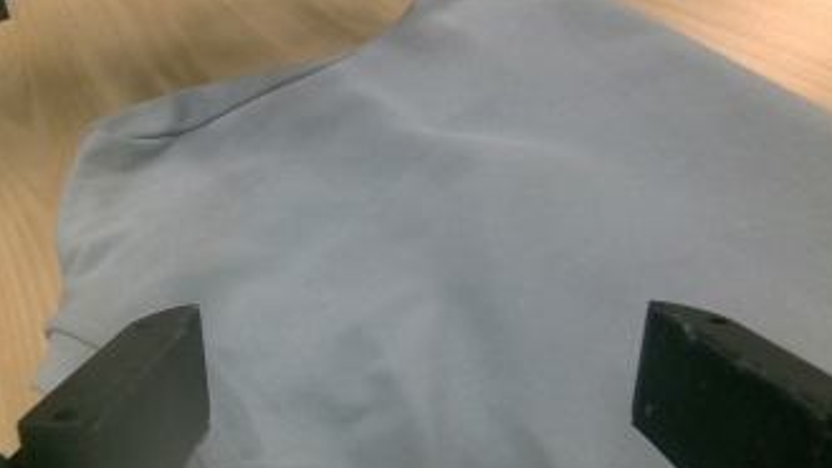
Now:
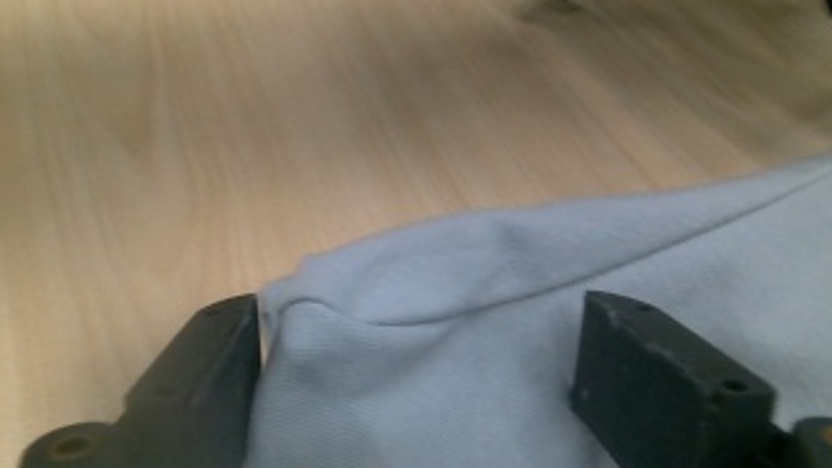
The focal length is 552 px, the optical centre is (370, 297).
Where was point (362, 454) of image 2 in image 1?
[127, 194]
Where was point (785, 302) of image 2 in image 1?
[332, 112]
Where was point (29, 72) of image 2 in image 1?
out of view
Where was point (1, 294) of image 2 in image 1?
out of view
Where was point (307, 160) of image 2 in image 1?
[117, 109]
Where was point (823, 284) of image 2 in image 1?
[350, 102]
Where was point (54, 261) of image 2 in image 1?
out of view
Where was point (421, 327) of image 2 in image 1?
[154, 145]
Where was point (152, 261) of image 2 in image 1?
[33, 164]
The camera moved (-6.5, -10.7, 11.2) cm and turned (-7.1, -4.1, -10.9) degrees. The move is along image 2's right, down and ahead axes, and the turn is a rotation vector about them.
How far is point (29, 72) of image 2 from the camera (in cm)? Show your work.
Match in image 1: out of view, so can't triangulate
Estimated depth ≈ 17.5 cm
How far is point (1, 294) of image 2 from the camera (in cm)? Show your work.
Match in image 1: out of view, so can't triangulate
Estimated depth ≈ 13.0 cm
